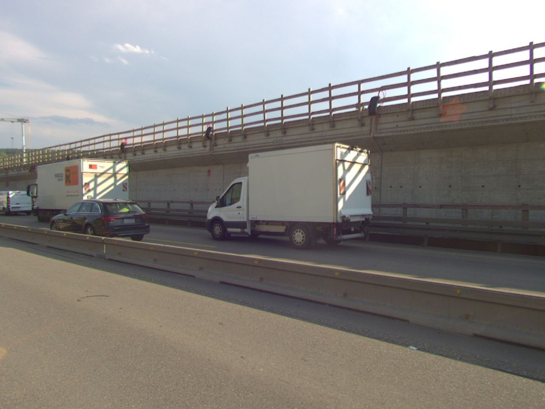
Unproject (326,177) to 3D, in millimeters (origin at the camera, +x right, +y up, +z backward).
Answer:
(1446, 719, -10373)

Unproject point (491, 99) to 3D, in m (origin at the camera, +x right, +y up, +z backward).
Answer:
(7.20, 3.35, -12.76)

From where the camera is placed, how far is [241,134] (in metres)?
20.2

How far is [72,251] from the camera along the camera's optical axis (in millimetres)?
10501

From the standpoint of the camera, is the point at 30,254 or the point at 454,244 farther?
the point at 454,244

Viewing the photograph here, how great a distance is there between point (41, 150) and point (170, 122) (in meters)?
23.4

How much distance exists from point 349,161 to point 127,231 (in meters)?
6.77

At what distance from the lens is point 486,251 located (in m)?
11.1

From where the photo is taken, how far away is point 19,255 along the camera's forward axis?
33.8 ft

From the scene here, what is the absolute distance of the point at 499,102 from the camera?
12775 mm

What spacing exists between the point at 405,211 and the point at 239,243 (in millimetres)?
7324

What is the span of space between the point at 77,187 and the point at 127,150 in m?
9.46

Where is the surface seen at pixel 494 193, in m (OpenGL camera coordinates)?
(7.87, 0.37, -13.87)

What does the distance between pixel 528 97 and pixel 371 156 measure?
5572 mm

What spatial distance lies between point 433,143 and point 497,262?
6.70 meters

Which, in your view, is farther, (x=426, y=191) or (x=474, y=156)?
(x=426, y=191)

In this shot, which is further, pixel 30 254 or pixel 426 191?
pixel 426 191

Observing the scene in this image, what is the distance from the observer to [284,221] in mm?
11320

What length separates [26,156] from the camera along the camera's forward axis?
42780mm

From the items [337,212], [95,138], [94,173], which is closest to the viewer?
[337,212]

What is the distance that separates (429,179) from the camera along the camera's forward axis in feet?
50.1

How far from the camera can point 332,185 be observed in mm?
10263

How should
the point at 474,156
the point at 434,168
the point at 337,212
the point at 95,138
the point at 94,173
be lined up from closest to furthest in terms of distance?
the point at 337,212, the point at 474,156, the point at 434,168, the point at 94,173, the point at 95,138
